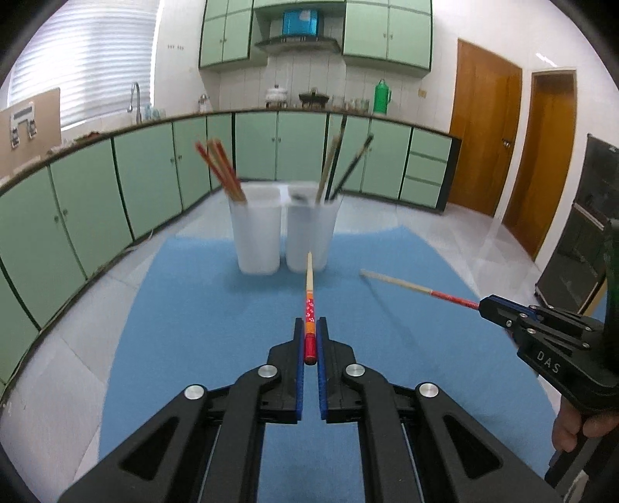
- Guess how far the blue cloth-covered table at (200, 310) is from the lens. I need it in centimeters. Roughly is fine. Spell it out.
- twenty-nine centimetres
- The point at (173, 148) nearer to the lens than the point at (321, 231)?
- no
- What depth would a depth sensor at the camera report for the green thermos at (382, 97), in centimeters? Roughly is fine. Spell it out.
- one hundred fifty-two centimetres
